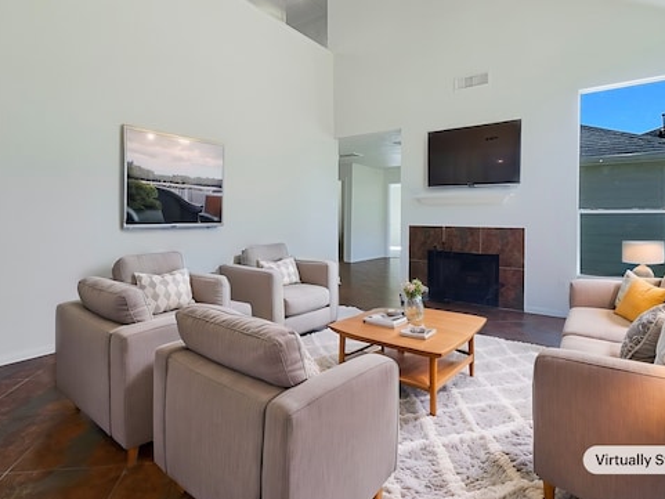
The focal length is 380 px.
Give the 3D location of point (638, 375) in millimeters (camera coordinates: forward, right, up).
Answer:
(1452, 1037, -422)

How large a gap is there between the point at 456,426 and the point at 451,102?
14.0ft

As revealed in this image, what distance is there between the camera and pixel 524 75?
473cm

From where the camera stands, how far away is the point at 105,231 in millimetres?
3425

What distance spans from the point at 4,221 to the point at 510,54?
5.61 m

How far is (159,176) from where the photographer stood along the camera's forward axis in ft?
12.5

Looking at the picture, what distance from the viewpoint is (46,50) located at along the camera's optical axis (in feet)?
9.43

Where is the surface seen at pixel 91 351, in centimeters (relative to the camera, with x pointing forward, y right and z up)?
(192, -125, -52)

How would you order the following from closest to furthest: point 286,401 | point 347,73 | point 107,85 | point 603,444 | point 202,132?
point 286,401
point 603,444
point 107,85
point 202,132
point 347,73

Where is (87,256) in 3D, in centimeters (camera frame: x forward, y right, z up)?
(330, -223, -6)

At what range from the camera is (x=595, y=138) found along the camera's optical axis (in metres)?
4.53

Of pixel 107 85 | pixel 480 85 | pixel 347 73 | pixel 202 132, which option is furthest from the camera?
pixel 347 73

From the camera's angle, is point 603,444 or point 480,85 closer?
point 603,444

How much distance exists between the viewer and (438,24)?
17.1 feet

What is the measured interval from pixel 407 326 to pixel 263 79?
3861mm

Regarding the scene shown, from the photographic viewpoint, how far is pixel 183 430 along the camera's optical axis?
1486 millimetres

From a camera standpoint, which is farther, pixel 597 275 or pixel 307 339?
pixel 597 275

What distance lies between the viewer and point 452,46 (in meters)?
5.14

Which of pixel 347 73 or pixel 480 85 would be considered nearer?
pixel 480 85

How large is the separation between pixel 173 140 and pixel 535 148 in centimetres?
420

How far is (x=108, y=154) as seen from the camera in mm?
3373

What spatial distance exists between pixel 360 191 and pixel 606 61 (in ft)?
20.2

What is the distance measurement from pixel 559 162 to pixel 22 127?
5.39 m
